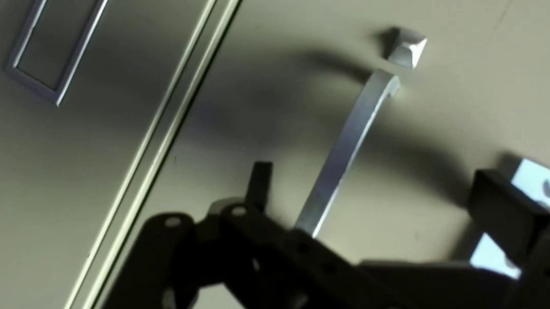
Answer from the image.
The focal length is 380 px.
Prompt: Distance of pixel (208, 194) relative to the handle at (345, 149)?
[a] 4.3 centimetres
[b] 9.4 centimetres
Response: [b]

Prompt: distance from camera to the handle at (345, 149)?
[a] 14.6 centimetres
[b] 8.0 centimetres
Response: [a]

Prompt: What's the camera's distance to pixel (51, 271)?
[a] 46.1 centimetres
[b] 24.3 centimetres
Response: [b]

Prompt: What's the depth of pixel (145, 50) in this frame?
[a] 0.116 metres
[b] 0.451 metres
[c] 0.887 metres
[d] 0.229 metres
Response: [d]

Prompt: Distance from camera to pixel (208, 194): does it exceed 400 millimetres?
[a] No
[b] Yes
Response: [a]

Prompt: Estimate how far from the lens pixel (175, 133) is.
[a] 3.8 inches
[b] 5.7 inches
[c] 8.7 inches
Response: [c]

